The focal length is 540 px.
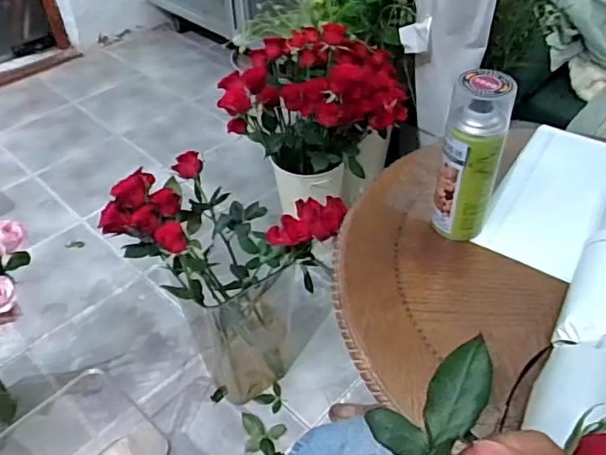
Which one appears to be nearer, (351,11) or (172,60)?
(351,11)

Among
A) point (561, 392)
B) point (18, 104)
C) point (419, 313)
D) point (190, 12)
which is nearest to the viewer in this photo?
point (561, 392)

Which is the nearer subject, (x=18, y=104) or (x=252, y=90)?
(x=252, y=90)

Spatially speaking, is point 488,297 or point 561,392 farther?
point 488,297

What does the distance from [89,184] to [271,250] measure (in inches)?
38.71

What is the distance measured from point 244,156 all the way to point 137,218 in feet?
2.825

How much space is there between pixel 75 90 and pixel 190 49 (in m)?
0.501

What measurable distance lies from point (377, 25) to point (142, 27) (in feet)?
5.178

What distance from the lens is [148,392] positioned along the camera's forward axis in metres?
1.185

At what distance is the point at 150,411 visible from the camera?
1.166 metres

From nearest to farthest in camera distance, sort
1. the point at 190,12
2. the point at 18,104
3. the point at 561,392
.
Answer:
the point at 561,392 < the point at 18,104 < the point at 190,12

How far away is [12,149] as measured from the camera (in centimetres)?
187.8

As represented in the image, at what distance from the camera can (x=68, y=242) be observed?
4.981 ft

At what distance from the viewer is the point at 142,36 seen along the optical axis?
8.260 feet

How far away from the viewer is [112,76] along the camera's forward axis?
7.236ft

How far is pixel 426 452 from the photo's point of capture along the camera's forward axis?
0.747ft

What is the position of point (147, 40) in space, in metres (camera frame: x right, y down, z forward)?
(-0.708, -0.850, 2.489)

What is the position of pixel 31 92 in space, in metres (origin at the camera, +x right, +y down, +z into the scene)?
(-1.054, -0.526, 2.148)

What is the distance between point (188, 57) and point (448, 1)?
4.722 feet

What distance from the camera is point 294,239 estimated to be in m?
0.855

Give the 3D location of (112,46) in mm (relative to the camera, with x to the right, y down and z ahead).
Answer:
(-844, -803, 2428)

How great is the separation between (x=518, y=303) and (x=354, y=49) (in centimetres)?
81.8

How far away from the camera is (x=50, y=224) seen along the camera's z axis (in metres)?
1.586
